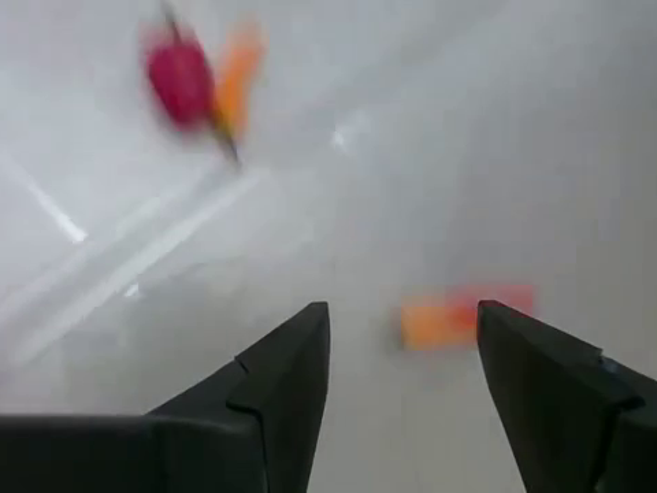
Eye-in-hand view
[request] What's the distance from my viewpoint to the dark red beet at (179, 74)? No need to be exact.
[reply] 17 cm
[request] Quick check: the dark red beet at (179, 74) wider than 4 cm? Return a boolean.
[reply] false
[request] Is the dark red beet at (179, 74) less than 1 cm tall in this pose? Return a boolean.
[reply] false
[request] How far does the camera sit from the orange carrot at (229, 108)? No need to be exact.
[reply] 19 cm
